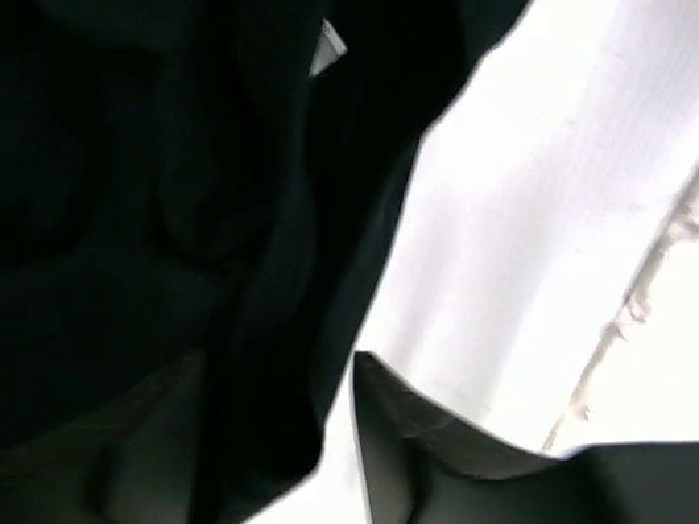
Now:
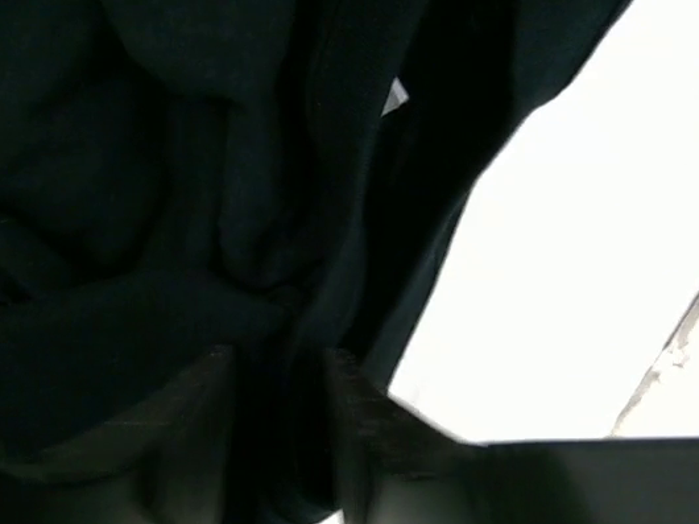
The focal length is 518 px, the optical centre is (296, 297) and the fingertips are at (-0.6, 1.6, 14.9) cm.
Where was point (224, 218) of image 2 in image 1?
[162, 186]
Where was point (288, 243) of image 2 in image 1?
[231, 211]
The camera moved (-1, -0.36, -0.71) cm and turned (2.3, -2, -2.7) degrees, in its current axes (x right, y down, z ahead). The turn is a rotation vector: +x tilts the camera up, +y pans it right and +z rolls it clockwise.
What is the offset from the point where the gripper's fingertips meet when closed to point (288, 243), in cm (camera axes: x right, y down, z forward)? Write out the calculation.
In image 1: (231, 211)
Lens distortion: small
Corrected for the turn = (231, 211) rotated by (-2.3, 2, 2.7) degrees = (253, 230)
Shift in x = 253 - 288 = -35 px
Pixels from centre = 253 - 296 = -43 px
Depth = (focal length * move right - pixels from centre * move ahead) / shift = (518 * (-1) - (-43) * (-0.71)) / (-35) = (-518 - 30.53) / (-35) = -548.53 / (-35) = 15.7 cm
Right of the camera = (x - centre x) * depth / focal length = (288 - 296) * 15.7 / 518 = -0.2 cm
Down from the camera = (y - centre y) * depth / focal length = (243 - 297) * 15.7 / 518 = -1.6 cm
Offset = (right, down, depth) - fingertips = (-0.2, -1.6, 15.7) - (-0.6, 1.6, 14.9) = (0.4, -3.2, 0.8) cm
Between the fingers? no
